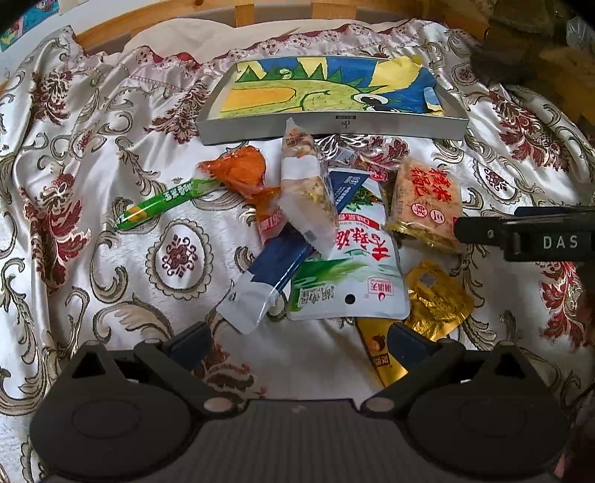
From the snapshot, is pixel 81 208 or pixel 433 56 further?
pixel 433 56

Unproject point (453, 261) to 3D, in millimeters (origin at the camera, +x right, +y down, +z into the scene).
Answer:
(142, 3, 227)

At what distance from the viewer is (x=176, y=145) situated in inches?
12.47

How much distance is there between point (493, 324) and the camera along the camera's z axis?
0.613 feet

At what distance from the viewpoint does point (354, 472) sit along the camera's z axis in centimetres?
3.8

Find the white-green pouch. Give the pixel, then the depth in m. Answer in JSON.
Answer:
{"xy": [350, 268], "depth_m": 0.199}

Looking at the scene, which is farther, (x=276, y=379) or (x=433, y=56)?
(x=433, y=56)

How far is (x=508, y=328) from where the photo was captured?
18.5cm

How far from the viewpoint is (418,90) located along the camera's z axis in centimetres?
37.8

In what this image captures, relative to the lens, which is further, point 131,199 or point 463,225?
point 131,199

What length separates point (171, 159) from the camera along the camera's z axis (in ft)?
1.002

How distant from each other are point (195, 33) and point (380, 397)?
2.312ft

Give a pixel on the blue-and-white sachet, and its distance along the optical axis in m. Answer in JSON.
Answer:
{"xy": [268, 275], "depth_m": 0.204}

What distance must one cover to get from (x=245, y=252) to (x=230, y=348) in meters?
0.084

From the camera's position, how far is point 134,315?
18.0 cm

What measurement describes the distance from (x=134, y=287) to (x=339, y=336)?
0.549 feet

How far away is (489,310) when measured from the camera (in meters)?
0.194

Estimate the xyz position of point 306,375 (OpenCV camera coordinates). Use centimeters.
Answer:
(0.5, 8.1, 17.7)

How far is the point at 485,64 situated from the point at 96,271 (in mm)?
637
